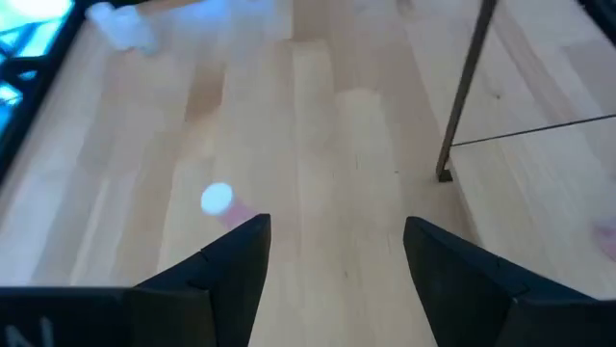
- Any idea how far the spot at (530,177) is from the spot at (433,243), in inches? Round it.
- Roughly 7 inches.
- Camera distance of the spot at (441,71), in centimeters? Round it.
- Roughly 34 centimeters from the viewpoint.
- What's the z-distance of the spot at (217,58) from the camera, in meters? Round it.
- It's about 0.43 meters away.
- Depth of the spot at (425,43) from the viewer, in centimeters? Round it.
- 37 centimeters or so.
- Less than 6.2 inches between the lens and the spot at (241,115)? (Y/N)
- N
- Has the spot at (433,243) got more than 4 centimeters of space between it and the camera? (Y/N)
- Y
